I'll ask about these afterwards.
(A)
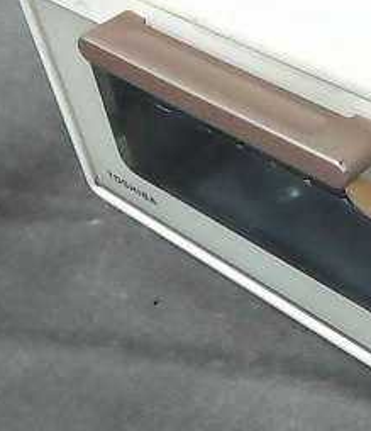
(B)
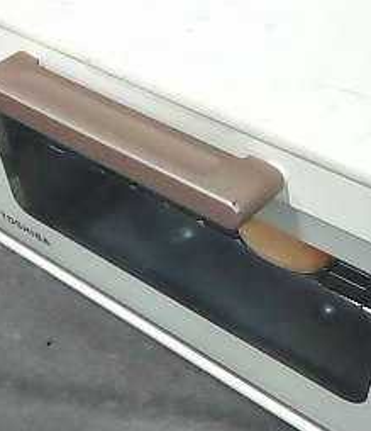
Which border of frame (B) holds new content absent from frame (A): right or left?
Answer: Right
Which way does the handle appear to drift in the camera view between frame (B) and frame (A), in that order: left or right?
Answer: Right
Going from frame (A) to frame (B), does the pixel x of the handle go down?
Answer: Yes
